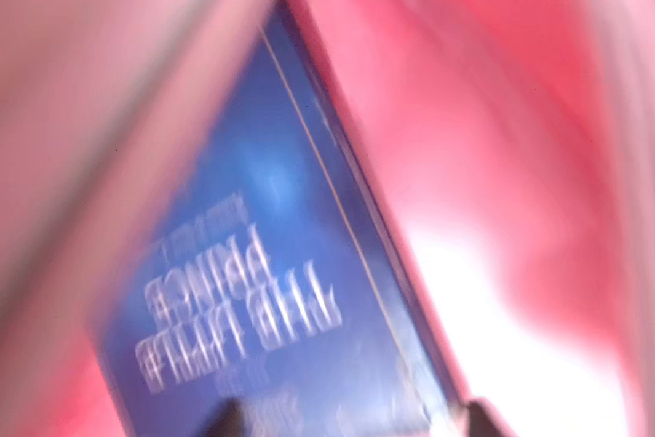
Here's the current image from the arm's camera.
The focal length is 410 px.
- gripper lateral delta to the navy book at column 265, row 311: 4 cm to the left
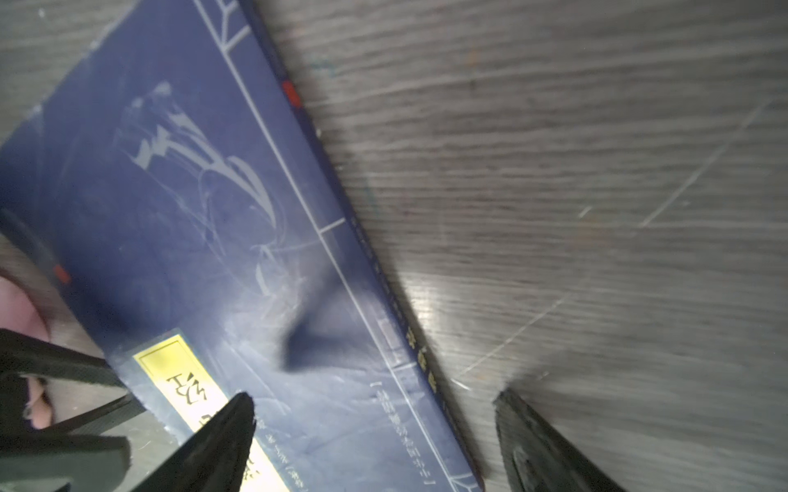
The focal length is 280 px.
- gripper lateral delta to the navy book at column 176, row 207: 7 cm to the left
